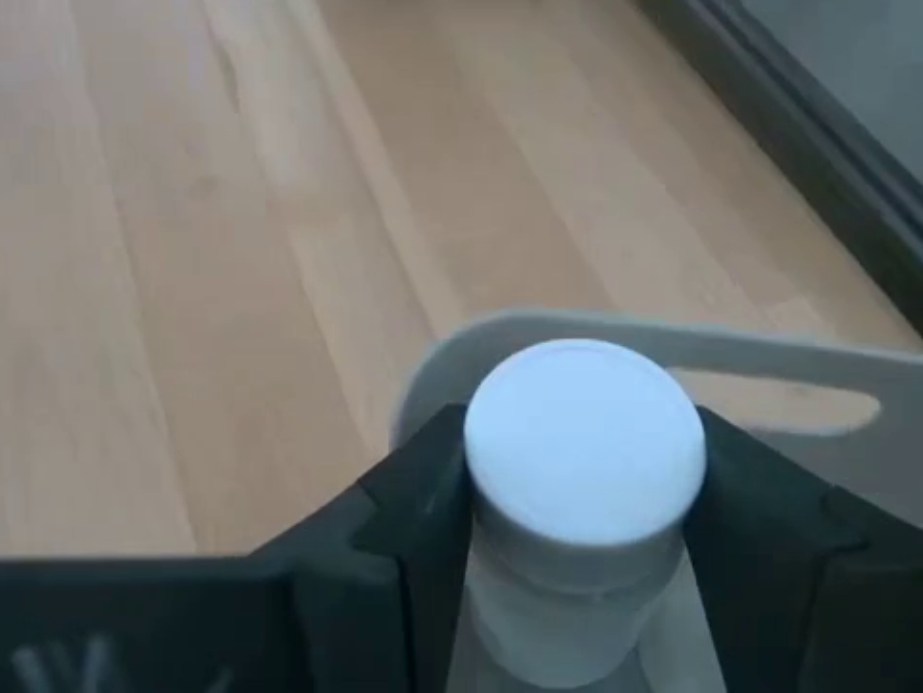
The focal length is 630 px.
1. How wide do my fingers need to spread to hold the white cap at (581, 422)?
~3.5 cm.
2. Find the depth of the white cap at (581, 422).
~10.0 cm.
